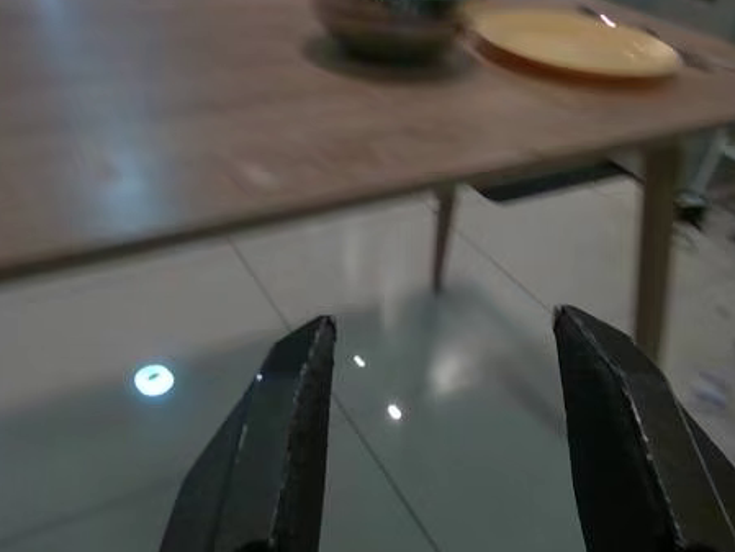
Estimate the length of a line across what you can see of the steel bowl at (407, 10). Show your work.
Physical size ~ 12.8 cm
Endpoints: (314, 6), (463, 13)
Apparent size = sqrt((463 - 314)**2 + (13 - 6)**2) = 149 px
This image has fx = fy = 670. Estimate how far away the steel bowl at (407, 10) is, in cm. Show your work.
Depth = focal length * physical size / apparent size = 670 * 12.8 / 149 = 57.6 cm
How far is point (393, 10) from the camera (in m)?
0.54
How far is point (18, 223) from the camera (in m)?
0.33
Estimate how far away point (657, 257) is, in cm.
83.1
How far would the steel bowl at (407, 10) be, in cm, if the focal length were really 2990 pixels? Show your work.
Depth = focal length * physical size / apparent size = 2990 * 12.8 / 149 = 256.9 cm
